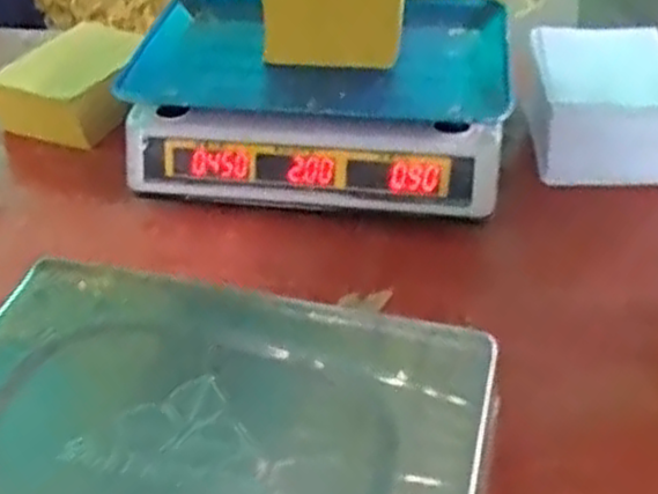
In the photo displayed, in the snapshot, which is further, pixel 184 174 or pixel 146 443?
pixel 184 174

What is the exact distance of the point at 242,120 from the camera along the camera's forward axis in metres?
0.735

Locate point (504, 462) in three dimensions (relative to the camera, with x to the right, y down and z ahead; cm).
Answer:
(10.6, 13.1, 54.9)

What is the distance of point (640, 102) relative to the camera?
0.778 m

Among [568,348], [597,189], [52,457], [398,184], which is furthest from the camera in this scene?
[597,189]

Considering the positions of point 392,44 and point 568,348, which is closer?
point 568,348

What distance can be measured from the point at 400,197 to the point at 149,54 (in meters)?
0.268

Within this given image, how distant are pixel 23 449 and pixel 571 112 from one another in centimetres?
54.4

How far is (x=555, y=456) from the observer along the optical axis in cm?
55.9

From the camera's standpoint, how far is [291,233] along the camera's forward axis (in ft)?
2.456

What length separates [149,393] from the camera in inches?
18.27

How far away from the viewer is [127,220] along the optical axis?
2.509 ft

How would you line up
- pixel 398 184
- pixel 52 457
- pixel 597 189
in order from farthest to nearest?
1. pixel 597 189
2. pixel 398 184
3. pixel 52 457

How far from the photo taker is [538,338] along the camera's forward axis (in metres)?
0.644

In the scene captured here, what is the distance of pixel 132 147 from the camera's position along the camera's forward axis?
2.482ft

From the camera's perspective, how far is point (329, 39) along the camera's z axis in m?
0.763

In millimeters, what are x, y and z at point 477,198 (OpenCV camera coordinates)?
(120, -40, 727)

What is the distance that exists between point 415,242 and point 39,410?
37.7 centimetres

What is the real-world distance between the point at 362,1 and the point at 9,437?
46.8 cm

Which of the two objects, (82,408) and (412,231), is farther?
(412,231)

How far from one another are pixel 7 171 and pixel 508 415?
0.558 meters

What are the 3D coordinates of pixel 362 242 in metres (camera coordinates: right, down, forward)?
(0.028, -0.004, 0.744)

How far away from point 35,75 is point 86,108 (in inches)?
2.66
